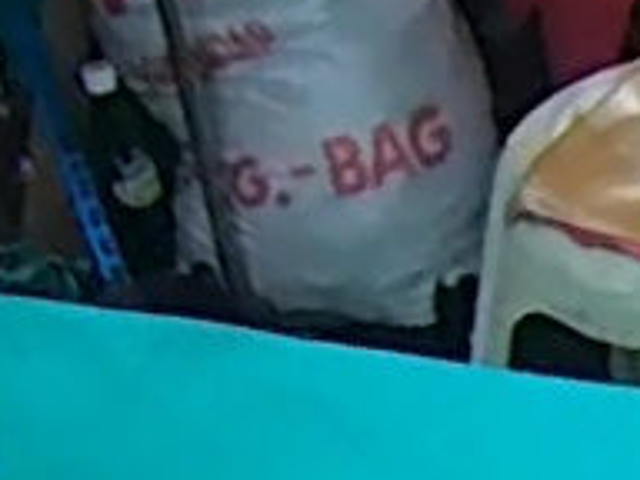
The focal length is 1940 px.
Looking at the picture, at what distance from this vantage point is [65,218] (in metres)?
1.99

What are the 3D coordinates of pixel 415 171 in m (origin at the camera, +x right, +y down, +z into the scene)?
(0.095, -0.068, 1.935)

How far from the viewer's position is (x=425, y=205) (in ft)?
6.35

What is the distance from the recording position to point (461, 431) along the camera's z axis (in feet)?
2.03

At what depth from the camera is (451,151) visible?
195.2 centimetres

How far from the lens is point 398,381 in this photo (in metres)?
0.64

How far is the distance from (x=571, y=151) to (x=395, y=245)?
778mm

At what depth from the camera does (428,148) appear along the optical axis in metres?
1.94

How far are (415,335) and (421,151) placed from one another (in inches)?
7.17

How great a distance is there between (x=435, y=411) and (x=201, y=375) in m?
0.08

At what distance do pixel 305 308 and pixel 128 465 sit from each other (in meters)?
1.31

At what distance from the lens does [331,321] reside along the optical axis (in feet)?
6.30

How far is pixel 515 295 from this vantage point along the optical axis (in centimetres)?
112.1

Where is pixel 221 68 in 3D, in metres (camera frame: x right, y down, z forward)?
(-0.100, -0.175, 2.012)

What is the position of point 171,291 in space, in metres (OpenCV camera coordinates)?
(-0.146, 0.052, 1.936)

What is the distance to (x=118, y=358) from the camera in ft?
2.15

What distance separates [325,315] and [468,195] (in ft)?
0.64

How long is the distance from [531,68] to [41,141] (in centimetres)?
54.1
